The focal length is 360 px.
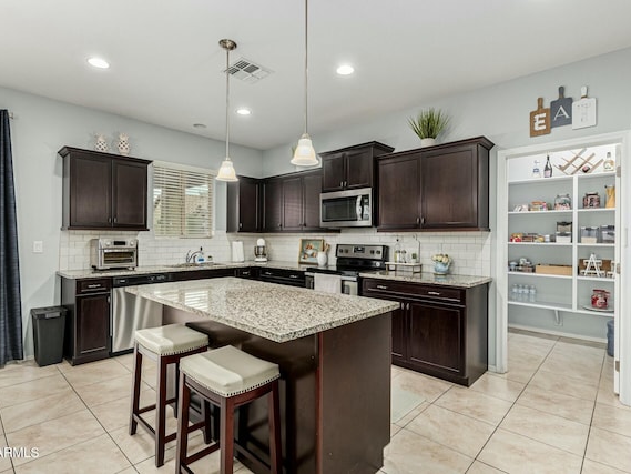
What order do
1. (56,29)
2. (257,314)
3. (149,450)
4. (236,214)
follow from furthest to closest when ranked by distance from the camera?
1. (236,214)
2. (56,29)
3. (149,450)
4. (257,314)

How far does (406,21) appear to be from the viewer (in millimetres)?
2573

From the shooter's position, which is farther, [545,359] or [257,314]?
[545,359]

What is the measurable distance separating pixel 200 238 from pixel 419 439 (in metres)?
4.07

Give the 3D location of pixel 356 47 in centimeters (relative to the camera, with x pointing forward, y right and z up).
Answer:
(291, 33, 153)

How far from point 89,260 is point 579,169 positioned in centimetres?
616

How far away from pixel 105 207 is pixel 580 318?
606cm

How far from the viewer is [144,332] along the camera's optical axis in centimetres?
237

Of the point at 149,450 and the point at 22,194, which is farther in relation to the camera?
the point at 22,194

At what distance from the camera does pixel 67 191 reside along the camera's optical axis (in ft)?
13.0

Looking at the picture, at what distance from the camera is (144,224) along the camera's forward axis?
4461mm

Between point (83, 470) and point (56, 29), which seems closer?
point (83, 470)

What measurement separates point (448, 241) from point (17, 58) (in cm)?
441

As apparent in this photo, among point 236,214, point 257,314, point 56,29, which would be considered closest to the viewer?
point 257,314

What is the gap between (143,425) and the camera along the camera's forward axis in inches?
90.4

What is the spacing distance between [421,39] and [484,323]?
2641 mm

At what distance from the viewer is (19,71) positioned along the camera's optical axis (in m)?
3.33

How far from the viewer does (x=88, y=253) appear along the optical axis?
14.0 feet

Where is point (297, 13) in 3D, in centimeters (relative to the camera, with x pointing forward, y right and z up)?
(249, -12, 154)

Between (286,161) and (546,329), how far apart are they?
4.52m

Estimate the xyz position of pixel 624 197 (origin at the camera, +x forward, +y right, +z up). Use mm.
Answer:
(2889, 2475, 319)

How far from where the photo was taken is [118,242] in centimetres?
416

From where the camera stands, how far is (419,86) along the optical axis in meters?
3.64
